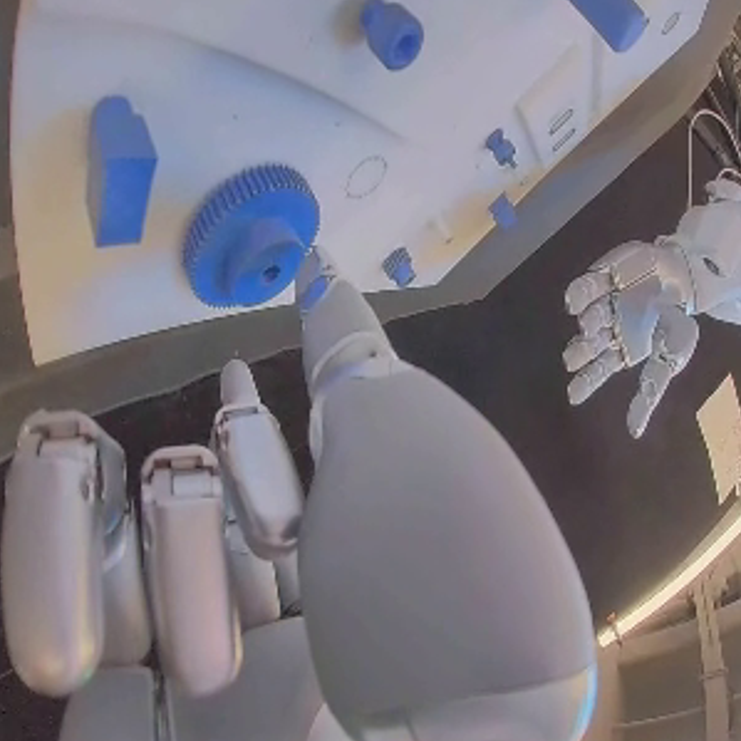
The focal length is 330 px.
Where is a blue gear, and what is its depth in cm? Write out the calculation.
Position in the image: (249, 241)
Edge pixels: (212, 306), (287, 166)
Size in the image = √((287 − 212)² + (306 − 166)²) = 159 px
Actual size ≈ 5.5 cm
Depth = focal length × actual size ÷ size in the image = 330 × 5.5 ÷ 159 = 11.4 cm
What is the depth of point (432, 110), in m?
0.118
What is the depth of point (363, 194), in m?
0.164
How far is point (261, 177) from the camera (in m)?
0.108
